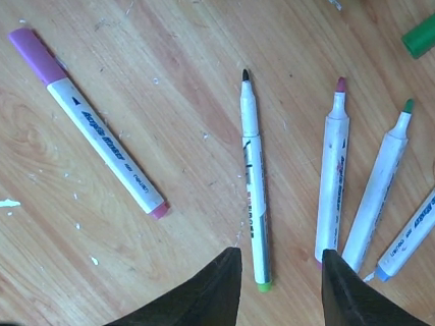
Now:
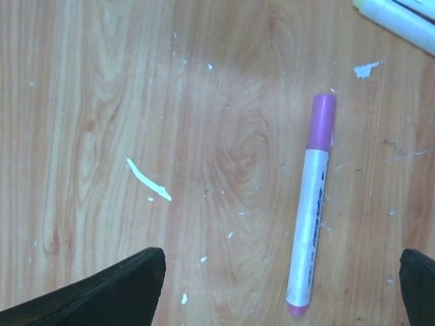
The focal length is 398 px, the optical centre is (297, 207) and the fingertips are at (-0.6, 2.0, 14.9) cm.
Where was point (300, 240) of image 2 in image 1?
[108, 163]
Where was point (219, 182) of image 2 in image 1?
[32, 166]
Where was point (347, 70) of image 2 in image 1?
out of view
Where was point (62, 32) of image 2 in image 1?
out of view
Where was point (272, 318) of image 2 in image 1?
[156, 230]
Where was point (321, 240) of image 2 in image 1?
[131, 149]
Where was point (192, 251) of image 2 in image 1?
[66, 226]
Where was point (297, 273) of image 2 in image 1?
[129, 188]
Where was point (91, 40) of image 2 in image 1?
out of view
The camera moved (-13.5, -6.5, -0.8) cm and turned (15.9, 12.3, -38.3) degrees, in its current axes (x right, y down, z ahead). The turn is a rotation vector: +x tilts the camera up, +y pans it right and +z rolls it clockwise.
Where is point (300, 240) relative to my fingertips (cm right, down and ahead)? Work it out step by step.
Same point in image 1: (108, 163)
Lens distortion: small
Without the rotation = (108, 163) rotated by (-15.9, -12.3, 38.3) degrees = (47, 121)
Shift in x = 47 - 300 = -253 px
Pixels from centre = 47 - 297 = -250 px
Depth = (focal length × move right - pixels from centre × move ahead) / shift = (398 × (-13.5) - (-250) × (-0.8)) / (-253) = (-5373 - 200) / (-253) = -5573 / (-253) = 22.0 cm
Right of the camera = (x - centre x) × depth / focal length = (300 - 297) × 22.0 / 398 = 0.2 cm
Down from the camera = (y - centre y) × depth / focal length = (240 - 207) × 22.0 / 398 = 1.8 cm
Offset = (right, down, depth) - fingertips = (0.2, 1.8, 22.0) - (-0.6, 2.0, 14.9) = (0.8, -0.2, 7.1) cm
Between the fingers? no
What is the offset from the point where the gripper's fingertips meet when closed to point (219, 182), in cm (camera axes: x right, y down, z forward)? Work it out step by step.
Same point in image 1: (32, 166)
Lens distortion: small
Without the rotation = (32, 166) rotated by (-15.9, -12.3, 38.3) degrees = (-26, 67)
Shift in x = -26 - 219 = -245 px
Pixels from centre = -26 - 297 = -323 px
Depth = (focal length × move right - pixels from centre × move ahead) / shift = (398 × (-13.5) - (-323) × (-0.8)) / (-245) = (-5373 - 258.4) / (-245) = -5631.4 / (-245) = 23.0 cm
Right of the camera = (x - centre x) × depth / focal length = (219 - 297) × 23.0 / 398 = -4.5 cm
Down from the camera = (y - centre y) × depth / focal length = (182 - 207) × 23.0 / 398 = -1.4 cm
Offset = (right, down, depth) - fingertips = (-4.5, -1.4, 23.0) - (-0.6, 2.0, 14.9) = (-3.9, -3.4, 8.1) cm
Between the fingers? no
